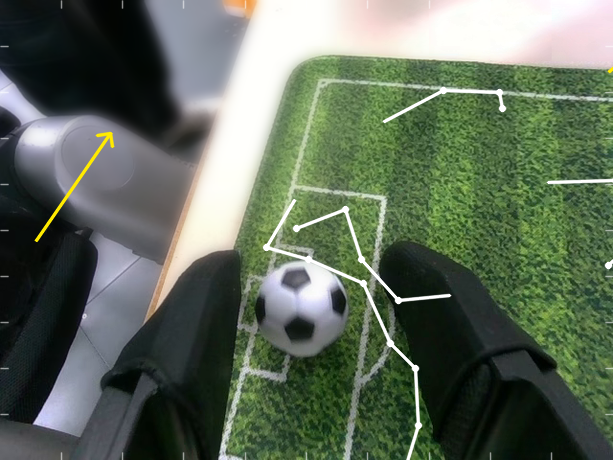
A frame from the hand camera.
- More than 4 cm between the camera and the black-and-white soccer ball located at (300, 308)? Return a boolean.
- True
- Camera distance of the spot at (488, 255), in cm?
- 10.4 cm.
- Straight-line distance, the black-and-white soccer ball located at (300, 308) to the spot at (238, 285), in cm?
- 2.6 cm.
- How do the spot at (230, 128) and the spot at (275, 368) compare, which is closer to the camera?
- The spot at (275, 368).
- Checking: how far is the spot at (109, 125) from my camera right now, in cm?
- 29.3 cm.
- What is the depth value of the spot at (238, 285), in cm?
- 10.5 cm.
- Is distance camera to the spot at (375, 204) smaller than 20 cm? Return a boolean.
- True
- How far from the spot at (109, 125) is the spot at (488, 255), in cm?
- 28.9 cm.
